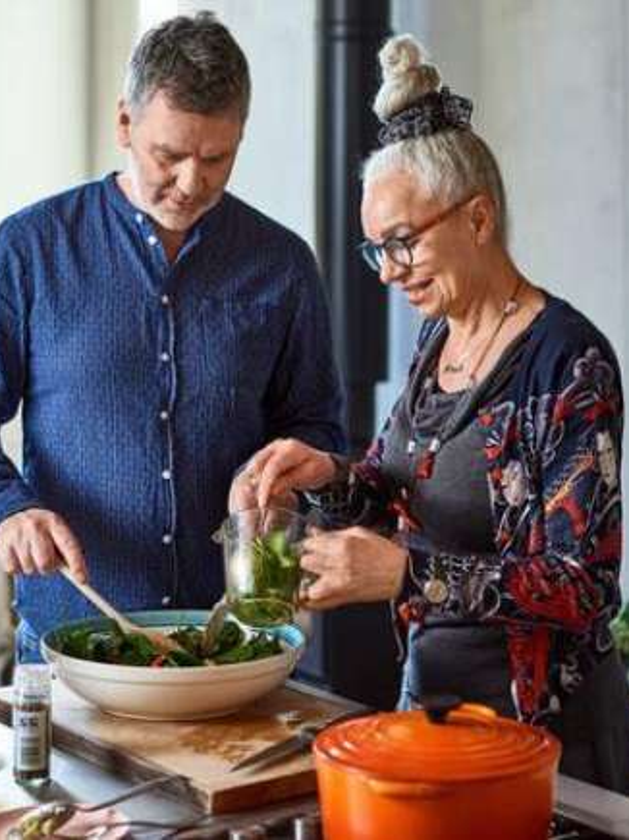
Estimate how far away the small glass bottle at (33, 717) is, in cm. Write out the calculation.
Edges: (31, 663), (31, 786)
Actual size ≈ 13.7 cm
Size in pixels = 786 - 663 = 123 px
Focal length ≈ 2100 px
Distance = focal length * actual size / size in pixels = 2100 * 13.7 / 123 = 233.9 cm
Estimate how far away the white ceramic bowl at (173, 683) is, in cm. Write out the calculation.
Edges: (45, 656), (299, 656)
Actual size ≈ 29.8 cm
Size in pixels = 299 - 45 = 254 px
Distance = focal length * actual size / size in pixels = 2100 * 29.8 / 254 = 246.4 cm
